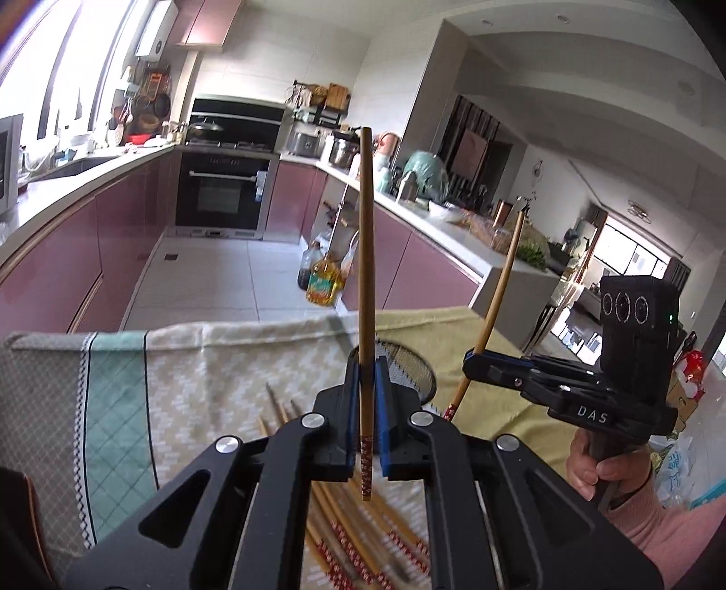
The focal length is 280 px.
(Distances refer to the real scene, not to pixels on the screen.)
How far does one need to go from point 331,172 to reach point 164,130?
1614 millimetres

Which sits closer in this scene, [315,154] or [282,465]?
[282,465]

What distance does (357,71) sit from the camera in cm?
221.5

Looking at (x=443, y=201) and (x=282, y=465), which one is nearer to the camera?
(x=282, y=465)

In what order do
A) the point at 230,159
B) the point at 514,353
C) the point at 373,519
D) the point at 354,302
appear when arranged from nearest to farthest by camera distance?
the point at 373,519
the point at 514,353
the point at 354,302
the point at 230,159

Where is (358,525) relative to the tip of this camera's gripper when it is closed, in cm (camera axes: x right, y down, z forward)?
(-0.5, 17.5, 5.9)

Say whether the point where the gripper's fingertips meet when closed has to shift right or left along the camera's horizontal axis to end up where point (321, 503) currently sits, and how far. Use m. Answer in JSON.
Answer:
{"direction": "left", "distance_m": 0.039}

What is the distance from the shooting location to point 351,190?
1690 mm

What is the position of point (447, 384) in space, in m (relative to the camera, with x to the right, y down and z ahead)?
(0.125, 0.137, 0.398)

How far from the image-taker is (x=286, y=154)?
2070 millimetres

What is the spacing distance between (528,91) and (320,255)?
2492 mm

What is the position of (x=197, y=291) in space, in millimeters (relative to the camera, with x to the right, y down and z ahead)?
(-1024, -17, 1494)

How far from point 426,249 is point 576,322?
4.174m

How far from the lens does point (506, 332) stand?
1.033 meters

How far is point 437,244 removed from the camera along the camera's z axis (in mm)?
984

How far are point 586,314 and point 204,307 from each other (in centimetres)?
496.5

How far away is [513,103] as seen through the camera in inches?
99.86

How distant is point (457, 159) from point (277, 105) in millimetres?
2428

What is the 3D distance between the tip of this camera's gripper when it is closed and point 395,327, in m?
0.357

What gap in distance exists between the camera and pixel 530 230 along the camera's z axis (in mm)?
2072

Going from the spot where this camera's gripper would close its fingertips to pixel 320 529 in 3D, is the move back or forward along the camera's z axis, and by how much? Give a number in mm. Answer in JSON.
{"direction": "forward", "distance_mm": 46}

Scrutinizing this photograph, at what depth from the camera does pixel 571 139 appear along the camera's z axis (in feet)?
8.639

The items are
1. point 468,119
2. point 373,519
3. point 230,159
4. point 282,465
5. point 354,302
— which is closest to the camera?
point 282,465

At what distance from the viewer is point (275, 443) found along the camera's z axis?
69 mm

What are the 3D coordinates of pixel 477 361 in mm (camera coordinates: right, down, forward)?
(75, 45, 171)

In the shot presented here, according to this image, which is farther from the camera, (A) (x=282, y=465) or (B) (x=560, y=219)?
(B) (x=560, y=219)

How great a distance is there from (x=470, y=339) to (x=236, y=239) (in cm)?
222.4
